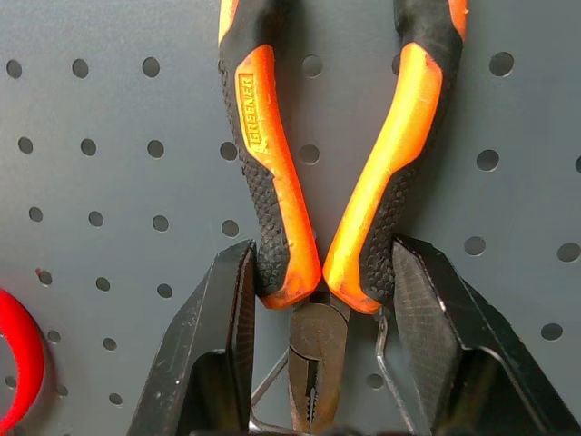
Can you tell how far pixel (282, 299) is from the camera? [cm] approximately 9.2 centimeters
Which object lies further away from the lens, pixel (552, 313) or pixel (193, 297)? pixel (552, 313)
Less than 4.4 centimeters between the lens and pixel (542, 270)? Write 1 for yes and 0 for no. 0
